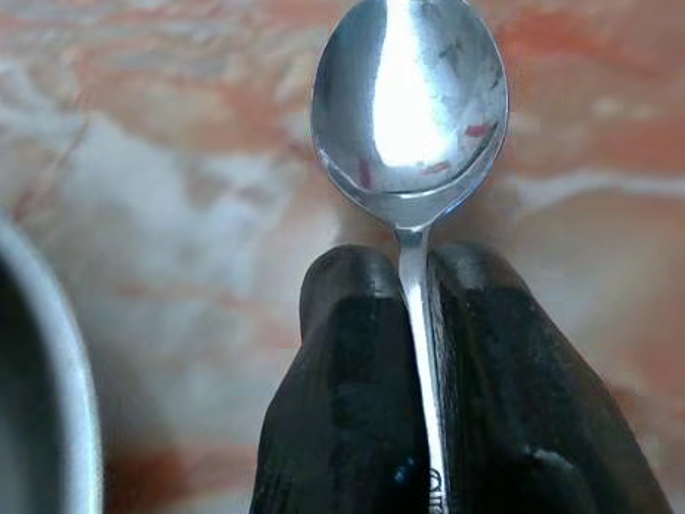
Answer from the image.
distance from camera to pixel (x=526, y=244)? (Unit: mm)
Pixel (x=526, y=244) sits 136 millimetres from the camera.
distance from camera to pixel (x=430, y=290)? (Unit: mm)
Pixel (x=430, y=290) sits 102 millimetres from the camera.
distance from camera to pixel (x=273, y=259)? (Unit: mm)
Pixel (x=273, y=259) sits 140 millimetres from the camera.
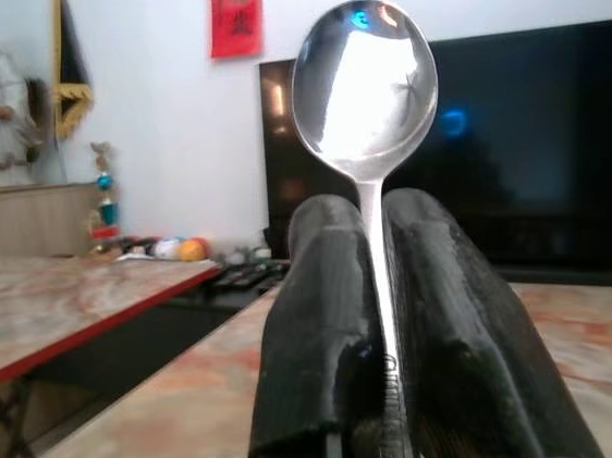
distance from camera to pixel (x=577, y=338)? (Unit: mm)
Pixel (x=577, y=338) sits 532 millimetres from the camera.
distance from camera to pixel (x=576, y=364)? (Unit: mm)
Pixel (x=576, y=364) sits 468 millimetres from the camera.
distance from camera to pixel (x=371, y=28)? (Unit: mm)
Pixel (x=371, y=28) sits 116 millimetres from the camera.
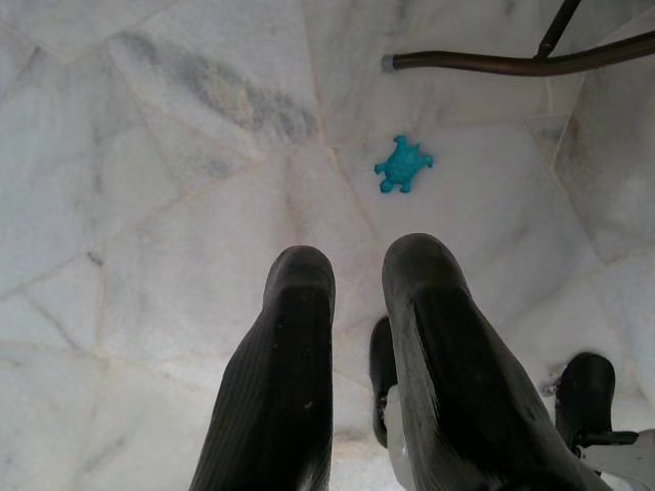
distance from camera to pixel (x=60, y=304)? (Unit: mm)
Pixel (x=60, y=304) sits 705 millimetres from the camera.
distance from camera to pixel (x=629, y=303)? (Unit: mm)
Pixel (x=629, y=303) sits 630 millimetres from the camera.
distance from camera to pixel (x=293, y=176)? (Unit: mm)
Pixel (x=293, y=176) sits 682 millimetres from the camera.
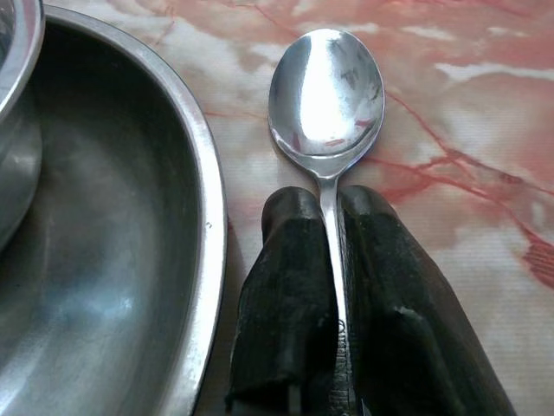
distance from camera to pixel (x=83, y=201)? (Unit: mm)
Pixel (x=83, y=201) sits 112 millimetres from the camera.
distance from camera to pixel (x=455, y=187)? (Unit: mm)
Pixel (x=455, y=187) sits 115 millimetres from the camera.
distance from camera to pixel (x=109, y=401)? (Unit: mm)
Pixel (x=109, y=401) sits 81 millimetres from the camera.
